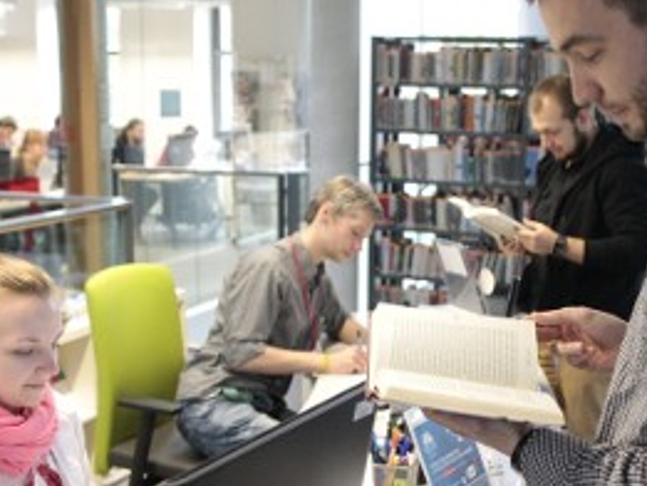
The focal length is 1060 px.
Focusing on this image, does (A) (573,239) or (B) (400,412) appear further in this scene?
(A) (573,239)

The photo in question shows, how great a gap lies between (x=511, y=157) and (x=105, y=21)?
3060mm

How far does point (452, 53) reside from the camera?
23.0 ft

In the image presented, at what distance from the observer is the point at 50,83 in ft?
25.1

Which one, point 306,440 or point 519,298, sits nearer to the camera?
point 306,440

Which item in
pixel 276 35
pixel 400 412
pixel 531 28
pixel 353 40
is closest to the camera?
pixel 400 412

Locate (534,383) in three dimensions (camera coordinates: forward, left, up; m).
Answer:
(1.44, -0.29, -0.19)

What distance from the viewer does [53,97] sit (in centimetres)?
767

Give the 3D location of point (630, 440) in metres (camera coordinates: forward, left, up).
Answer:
(1.25, -0.37, -0.24)

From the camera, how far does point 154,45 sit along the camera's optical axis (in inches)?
334

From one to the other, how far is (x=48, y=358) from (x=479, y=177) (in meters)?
5.20

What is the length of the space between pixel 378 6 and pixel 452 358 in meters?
10.2

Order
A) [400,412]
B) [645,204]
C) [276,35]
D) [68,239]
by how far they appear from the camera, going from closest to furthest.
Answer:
[400,412], [645,204], [68,239], [276,35]

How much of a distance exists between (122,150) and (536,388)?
702 cm

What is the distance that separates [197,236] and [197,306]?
68 cm

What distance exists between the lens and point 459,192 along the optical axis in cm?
700

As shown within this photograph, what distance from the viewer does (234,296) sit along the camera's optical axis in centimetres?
350

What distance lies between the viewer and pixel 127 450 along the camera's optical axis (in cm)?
363

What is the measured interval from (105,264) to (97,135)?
7.87ft

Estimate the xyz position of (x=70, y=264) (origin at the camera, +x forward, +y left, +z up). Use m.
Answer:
(5.51, 1.27, -0.11)

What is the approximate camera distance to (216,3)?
9140 mm

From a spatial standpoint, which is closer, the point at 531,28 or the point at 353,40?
the point at 353,40

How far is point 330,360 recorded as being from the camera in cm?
337
